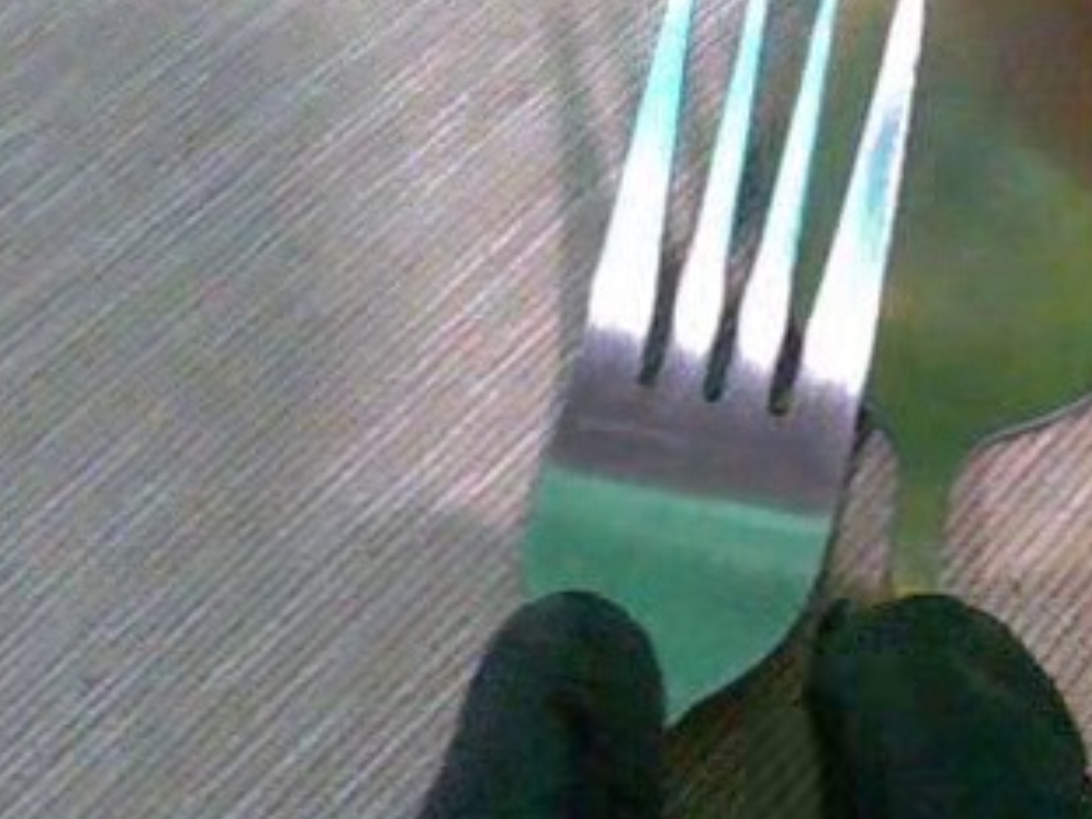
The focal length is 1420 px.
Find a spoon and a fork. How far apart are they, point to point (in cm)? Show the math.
Spoon: pixel (1072, 124), depth ≈ 12.2 cm
Fork: pixel (698, 453), depth ≈ 11.5 cm
Difference in the image plane ≈ 4.4 cm
Depth difference = 12.2 − 11.5 = 0.7 cm
Distance = √(difference in the image plane² + depth difference²) = √(4.4² + 0.7²) = 4.5 cm
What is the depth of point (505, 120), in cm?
13.6
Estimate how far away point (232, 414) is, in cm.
12.5
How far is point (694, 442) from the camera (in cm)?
11.5
